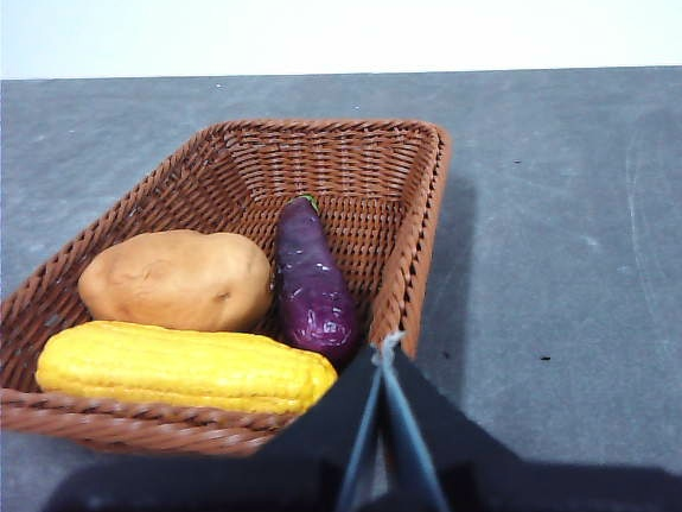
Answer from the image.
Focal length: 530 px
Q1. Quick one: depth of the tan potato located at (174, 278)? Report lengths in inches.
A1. Its depth is about 9.8 in.

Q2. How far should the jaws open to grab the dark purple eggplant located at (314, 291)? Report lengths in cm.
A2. The dark purple eggplant located at (314, 291): about 3.5 cm.

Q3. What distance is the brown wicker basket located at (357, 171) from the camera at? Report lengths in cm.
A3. 41.1 cm from the camera.

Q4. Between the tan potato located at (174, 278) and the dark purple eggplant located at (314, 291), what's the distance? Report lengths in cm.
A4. About 6.5 cm apart.

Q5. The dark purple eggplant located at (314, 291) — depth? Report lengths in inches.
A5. 10.1 in.

